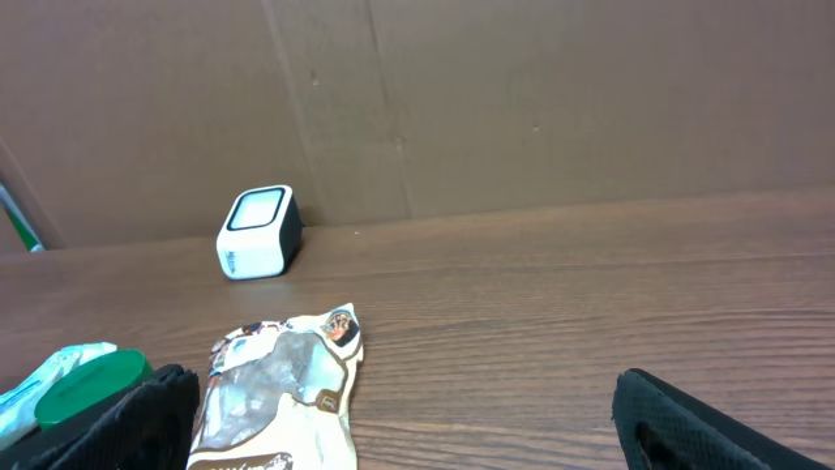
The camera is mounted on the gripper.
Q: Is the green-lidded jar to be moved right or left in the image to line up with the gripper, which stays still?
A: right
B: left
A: A
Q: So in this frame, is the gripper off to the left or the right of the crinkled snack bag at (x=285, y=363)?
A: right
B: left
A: A
